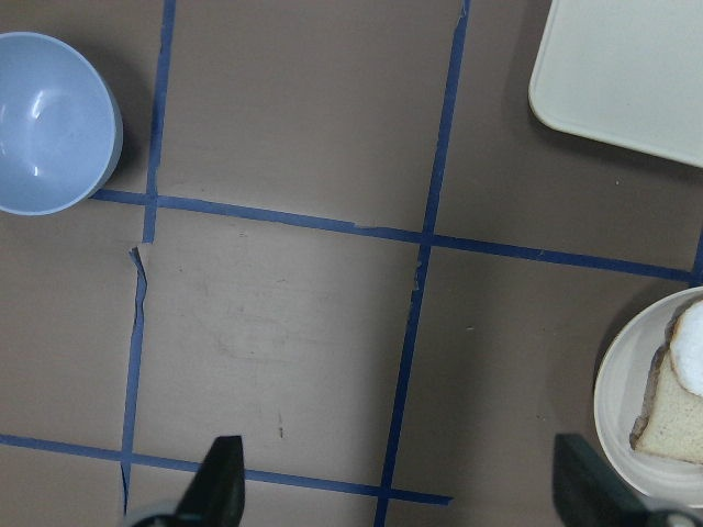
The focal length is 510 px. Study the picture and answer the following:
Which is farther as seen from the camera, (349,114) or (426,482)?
(426,482)

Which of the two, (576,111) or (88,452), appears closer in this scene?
(576,111)

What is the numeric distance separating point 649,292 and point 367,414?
0.27 meters

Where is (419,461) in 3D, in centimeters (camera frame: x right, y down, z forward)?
(5.9, 18.1, 46.9)

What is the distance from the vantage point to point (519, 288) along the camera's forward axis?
44.8cm

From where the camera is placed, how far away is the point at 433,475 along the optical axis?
1.544ft

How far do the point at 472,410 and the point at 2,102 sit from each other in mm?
474

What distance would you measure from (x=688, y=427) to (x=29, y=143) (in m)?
0.61

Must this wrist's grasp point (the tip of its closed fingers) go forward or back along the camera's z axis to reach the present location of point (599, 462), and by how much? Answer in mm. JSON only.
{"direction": "back", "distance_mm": 34}

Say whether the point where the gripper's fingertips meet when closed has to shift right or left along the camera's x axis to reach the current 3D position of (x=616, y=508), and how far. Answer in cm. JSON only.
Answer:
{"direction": "right", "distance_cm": 4.5}

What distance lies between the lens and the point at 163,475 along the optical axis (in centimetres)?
47.0

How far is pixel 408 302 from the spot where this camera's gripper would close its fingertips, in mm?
292

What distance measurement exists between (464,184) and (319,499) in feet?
1.03

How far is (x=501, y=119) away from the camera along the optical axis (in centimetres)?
42.8

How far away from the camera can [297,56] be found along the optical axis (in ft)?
1.38

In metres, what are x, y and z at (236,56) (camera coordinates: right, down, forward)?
(-0.097, -0.173, 0.421)

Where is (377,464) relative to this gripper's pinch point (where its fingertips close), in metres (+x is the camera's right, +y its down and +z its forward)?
(0.009, 0.126, 0.309)

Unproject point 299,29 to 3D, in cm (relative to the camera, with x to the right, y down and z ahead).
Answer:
(-4.5, -19.5, 41.9)

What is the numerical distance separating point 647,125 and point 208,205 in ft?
1.24

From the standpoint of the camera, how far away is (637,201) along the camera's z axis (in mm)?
438

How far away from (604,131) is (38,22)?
478 mm

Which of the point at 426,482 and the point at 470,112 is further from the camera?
the point at 426,482

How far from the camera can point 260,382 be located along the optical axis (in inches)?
18.05

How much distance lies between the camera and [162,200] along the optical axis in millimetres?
437

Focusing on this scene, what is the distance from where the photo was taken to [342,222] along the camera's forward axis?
0.44m
